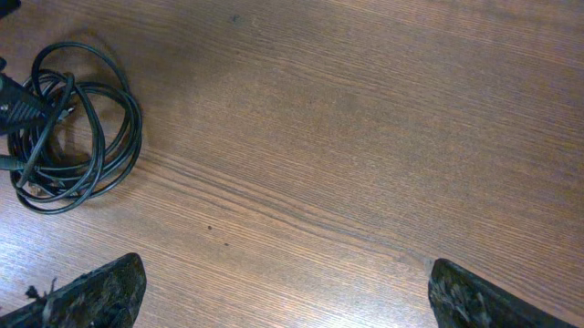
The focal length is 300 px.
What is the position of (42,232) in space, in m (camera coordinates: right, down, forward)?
(-0.276, 0.078, 0.328)

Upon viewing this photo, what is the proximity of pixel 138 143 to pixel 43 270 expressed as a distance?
0.172 meters

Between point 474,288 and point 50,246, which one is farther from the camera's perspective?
point 50,246

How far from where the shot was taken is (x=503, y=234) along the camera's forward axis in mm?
320

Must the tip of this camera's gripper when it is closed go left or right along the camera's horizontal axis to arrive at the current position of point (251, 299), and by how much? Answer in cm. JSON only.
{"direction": "left", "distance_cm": 4.0}

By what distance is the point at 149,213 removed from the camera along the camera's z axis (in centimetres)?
32.9

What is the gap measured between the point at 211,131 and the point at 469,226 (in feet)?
1.006

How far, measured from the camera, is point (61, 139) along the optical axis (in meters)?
0.343

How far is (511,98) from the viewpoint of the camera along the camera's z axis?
1.125 feet

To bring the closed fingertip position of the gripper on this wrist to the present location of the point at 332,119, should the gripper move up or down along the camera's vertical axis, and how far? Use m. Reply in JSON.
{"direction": "up", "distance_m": 0.085}

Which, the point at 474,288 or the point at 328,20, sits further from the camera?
the point at 328,20

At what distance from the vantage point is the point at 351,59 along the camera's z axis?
35.3 cm

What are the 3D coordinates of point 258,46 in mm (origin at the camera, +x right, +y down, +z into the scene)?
(-37, -142, 357)

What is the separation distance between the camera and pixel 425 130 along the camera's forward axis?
0.338m

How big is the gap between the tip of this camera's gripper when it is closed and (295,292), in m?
0.243

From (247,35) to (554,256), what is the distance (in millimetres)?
424

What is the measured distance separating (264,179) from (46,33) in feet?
1.077

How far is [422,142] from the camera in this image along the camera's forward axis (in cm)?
33.6

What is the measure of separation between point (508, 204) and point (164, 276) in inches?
15.18

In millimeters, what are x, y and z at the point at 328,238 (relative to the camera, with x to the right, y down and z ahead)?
(43, 82, 322)

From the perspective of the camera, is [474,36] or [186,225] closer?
[186,225]

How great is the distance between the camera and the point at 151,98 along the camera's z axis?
0.349 metres

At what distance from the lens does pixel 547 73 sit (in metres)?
0.347

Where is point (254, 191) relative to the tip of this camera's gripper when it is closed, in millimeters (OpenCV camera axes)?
(-39, -3, 236)

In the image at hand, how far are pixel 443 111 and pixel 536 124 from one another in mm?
106
